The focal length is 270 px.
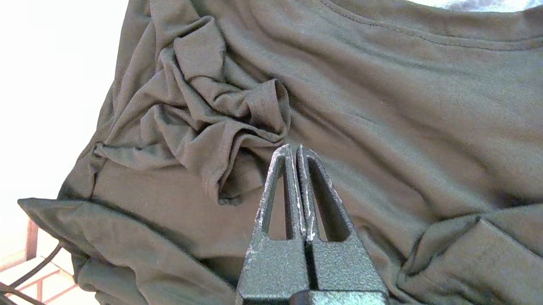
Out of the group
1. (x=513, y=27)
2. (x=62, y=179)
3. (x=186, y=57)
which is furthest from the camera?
(x=62, y=179)

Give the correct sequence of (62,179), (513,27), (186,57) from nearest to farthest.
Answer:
(513,27) < (186,57) < (62,179)

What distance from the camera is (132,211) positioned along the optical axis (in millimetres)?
266

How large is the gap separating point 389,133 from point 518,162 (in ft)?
0.247

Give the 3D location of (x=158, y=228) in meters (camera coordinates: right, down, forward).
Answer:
(-0.108, 0.071, 0.256)

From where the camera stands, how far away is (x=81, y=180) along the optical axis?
28.5 cm

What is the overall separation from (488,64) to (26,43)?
415mm

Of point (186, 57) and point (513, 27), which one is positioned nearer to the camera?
point (513, 27)

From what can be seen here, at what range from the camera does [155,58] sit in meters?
0.233

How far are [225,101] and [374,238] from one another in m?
0.148

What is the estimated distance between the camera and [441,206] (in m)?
0.181

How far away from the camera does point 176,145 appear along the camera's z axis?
22.5cm

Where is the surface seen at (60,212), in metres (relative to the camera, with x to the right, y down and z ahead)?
(-0.231, 0.065, 0.295)

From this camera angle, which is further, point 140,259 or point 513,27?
point 140,259

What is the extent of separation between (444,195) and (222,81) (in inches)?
7.01

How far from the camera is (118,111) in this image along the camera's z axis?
250 millimetres

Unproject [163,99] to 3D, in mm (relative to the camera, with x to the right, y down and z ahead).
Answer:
(-92, -45, 229)

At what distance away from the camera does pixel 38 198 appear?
30.4 centimetres

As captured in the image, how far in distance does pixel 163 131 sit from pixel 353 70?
157mm

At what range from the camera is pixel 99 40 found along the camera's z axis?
0.253 meters

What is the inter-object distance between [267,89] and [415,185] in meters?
0.121

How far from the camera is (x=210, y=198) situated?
233 millimetres
